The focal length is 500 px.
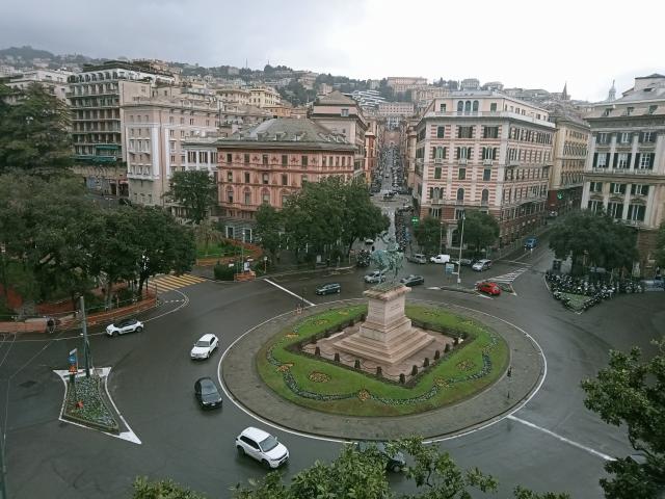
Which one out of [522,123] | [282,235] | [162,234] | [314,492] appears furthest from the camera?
[522,123]

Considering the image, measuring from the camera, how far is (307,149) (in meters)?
75.4

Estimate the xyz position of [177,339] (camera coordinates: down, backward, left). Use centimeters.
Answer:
(730, -4041, 1261)

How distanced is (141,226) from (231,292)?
41.7ft

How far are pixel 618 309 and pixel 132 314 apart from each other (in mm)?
47863

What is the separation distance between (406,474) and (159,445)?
1620 centimetres

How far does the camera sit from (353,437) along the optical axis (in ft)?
87.5

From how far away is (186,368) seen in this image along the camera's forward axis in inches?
1380

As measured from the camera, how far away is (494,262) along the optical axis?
2840 inches

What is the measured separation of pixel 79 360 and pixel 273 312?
1728cm

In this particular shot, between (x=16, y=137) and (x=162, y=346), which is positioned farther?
(x=16, y=137)

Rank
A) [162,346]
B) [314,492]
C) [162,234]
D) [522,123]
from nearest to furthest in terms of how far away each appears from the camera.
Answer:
[314,492]
[162,346]
[162,234]
[522,123]

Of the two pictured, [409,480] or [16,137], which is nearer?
[409,480]

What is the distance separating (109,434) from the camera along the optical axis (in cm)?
2669

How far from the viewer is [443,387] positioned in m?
32.0

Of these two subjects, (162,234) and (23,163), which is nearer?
(162,234)

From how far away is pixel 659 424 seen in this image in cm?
1445

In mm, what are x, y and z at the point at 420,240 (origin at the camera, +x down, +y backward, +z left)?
(-1272, -71688, -12650)

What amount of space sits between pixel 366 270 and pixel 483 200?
23.1 m

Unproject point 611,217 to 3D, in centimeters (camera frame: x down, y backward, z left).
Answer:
(-387, -6081, -3410)

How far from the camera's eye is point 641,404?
14609 mm

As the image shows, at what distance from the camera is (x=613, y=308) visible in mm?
50812

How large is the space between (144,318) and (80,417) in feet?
58.9
